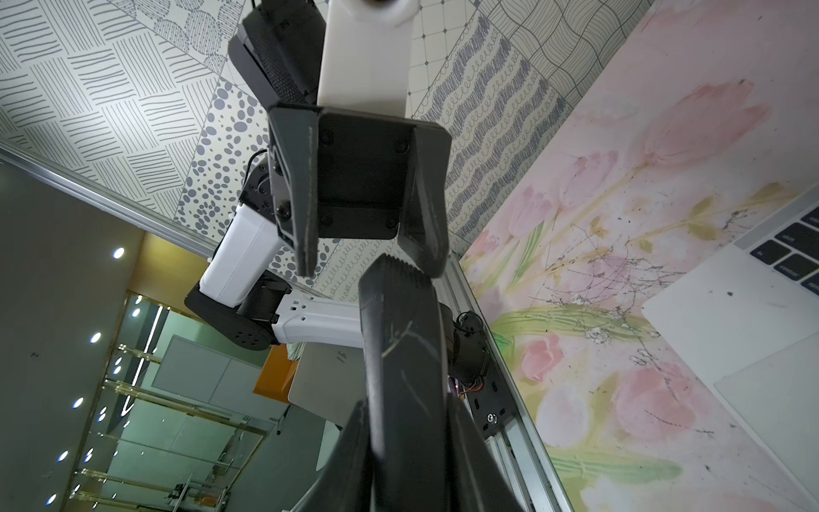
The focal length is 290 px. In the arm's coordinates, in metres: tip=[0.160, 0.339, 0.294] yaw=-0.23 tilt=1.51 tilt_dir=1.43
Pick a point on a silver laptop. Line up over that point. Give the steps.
Silver laptop: at (735, 317)
Where the gripper would land: below the image
Gap right in the image ~ 0.099 m
Gap up in the image ~ 0.123 m
Image right, in the arm's axes = (cos(yaw), sin(yaw)) = (cos(-0.23), sin(-0.23)) = (0.974, -0.228)
Image up, in the arm's axes = (-sin(yaw), cos(yaw)) = (0.228, 0.974)
Move = gap right * image right + gap up * image up = 0.099 * (0.974, -0.228) + 0.123 * (0.228, 0.974) = (0.124, 0.097) m
Target = tip + move = (0.160, 0.339) + (0.124, 0.097) = (0.284, 0.436) m
Length of the move = sqrt(0.124**2 + 0.097**2) = 0.157 m
Lined up before the move (within 0.02 m)? 0.157 >= 0.02, so no
